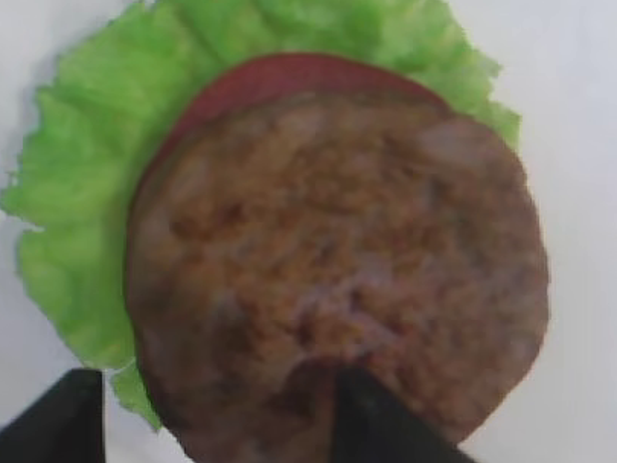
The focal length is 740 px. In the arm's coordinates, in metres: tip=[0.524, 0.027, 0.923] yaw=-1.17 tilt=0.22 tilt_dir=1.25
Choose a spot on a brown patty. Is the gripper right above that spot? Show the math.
Brown patty: pixel (320, 233)
Where the gripper would land: (246, 351)
Offset right in the image ≈ 0.015 m
Offset up in the image ≈ 0.025 m
Image right, in the arm's axes = (cos(yaw), sin(yaw)) = (cos(-1.17), sin(-1.17)) = (0.390, -0.921)
Image up, in the arm's axes = (-sin(yaw), cos(yaw)) = (0.921, 0.390)
Move = offset right · image right + offset up · image up = 0.015 · (0.390, -0.921) + 0.025 · (0.921, 0.390) = (0.029, -0.004) m
Goal = tip + move = (0.524, 0.027) + (0.029, -0.004) = (0.553, 0.023) m
Length of the move = √(0.029² + (-0.004)²) = 0.029 m
Lined up (within 0.02 m)? 0.029 ≥ 0.02, so no
